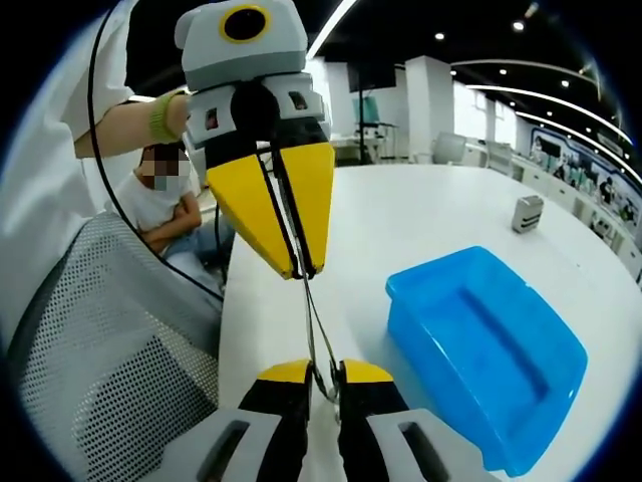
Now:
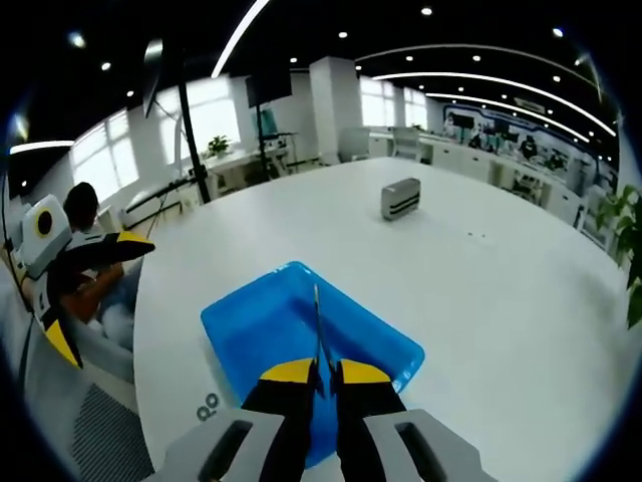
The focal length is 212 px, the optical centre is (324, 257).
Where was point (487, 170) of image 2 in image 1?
[571, 205]
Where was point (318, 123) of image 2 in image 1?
[412, 121]
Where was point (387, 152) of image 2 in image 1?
[479, 165]
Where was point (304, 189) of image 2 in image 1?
[425, 180]
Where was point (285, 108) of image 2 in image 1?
[380, 101]
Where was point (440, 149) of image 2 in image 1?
[531, 173]
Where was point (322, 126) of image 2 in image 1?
[416, 125]
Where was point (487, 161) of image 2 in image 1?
[572, 196]
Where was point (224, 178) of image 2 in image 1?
hidden
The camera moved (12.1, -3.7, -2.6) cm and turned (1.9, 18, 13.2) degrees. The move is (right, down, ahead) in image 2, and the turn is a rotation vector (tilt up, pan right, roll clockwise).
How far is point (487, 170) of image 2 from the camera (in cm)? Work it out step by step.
Match in image 1: (571, 205)
Lens distortion: too large to triangulate
Depth by eye: about 167.6 cm
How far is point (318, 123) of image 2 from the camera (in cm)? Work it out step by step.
Match in image 1: (412, 121)
Lens distortion: too large to triangulate
Depth by eye: about 369.9 cm
